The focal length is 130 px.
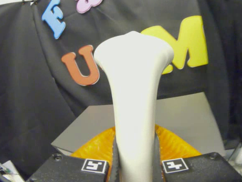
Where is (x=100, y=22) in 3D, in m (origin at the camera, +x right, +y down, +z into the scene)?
(-0.133, -0.455, 0.694)

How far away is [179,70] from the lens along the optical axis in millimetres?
669

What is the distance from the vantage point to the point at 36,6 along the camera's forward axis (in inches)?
30.12

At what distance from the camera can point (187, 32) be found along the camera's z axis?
1.748ft

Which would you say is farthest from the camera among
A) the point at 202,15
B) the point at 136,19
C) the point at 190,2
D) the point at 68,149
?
the point at 136,19

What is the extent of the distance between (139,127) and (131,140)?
0.015 m

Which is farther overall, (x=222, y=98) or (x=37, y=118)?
(x=37, y=118)

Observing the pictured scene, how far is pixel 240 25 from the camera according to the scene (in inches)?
5.68

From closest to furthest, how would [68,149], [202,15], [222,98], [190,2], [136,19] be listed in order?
[202,15], [222,98], [68,149], [190,2], [136,19]

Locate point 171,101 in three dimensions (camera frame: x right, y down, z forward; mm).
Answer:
(185, 49, 470)

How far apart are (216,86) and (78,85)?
0.930 metres

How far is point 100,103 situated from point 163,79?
1.689 feet

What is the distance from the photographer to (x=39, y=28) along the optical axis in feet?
2.775

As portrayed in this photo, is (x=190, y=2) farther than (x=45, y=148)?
No

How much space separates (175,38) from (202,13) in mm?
393

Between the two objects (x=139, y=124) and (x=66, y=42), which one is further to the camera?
(x=66, y=42)

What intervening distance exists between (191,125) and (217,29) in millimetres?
285

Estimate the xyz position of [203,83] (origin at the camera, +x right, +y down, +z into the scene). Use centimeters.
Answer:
(46.2, -3.5, 64.9)

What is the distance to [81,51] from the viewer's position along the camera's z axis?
0.835 meters

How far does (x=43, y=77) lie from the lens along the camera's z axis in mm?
935

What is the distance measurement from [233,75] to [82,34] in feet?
2.775

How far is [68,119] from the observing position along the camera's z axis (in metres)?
1.091

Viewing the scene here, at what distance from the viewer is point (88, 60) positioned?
85.4 cm
